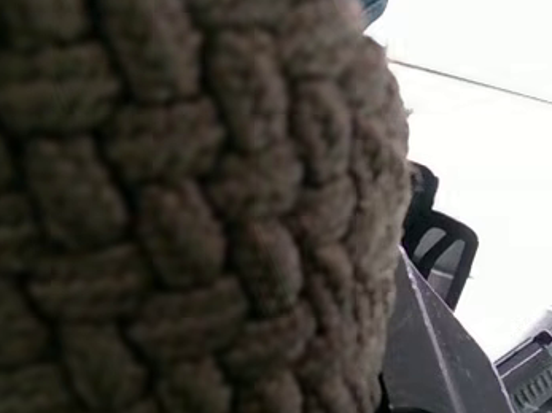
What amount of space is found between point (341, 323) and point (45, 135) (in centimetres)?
3.1

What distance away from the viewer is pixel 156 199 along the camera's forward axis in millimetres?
52

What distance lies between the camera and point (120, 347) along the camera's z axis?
54 mm

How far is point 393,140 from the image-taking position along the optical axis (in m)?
0.061

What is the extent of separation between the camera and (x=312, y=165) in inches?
2.21

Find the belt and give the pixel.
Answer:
(67, 208)

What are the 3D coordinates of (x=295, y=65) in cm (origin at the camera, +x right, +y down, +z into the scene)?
(0.2, -1.2, 5.5)

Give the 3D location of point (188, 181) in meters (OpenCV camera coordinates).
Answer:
(-0.007, -0.002, 0.052)

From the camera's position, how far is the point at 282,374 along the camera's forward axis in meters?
0.056

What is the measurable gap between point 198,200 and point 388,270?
2.1cm

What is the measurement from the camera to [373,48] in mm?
60

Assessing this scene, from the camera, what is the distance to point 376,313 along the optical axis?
0.061m

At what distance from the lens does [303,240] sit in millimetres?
56
